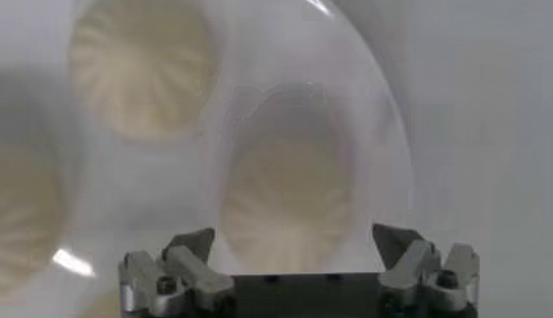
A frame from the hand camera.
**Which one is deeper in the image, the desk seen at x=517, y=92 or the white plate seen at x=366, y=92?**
The desk.

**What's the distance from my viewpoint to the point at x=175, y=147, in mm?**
About 262 mm.

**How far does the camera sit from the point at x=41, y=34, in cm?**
About 23.7 cm.

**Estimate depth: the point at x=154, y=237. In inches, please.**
About 10.3 in.

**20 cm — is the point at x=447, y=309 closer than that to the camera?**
Yes.

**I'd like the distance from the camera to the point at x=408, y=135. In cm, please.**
About 29.4 cm.

